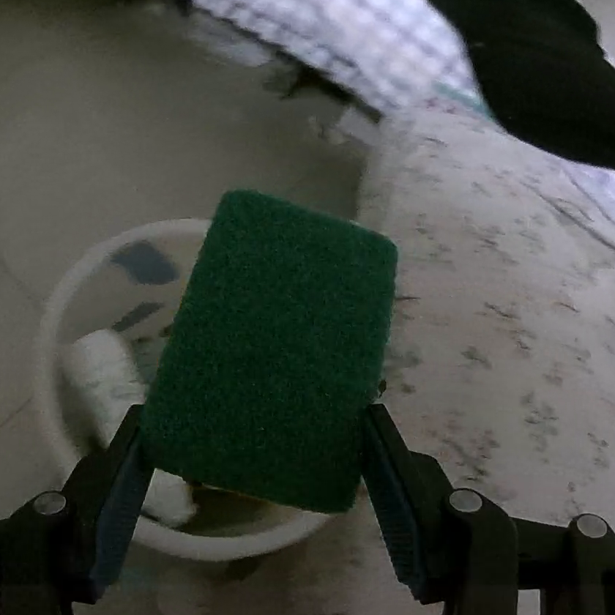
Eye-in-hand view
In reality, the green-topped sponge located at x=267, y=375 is 5 centimetres wide.
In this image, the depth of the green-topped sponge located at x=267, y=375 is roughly 11 centimetres.
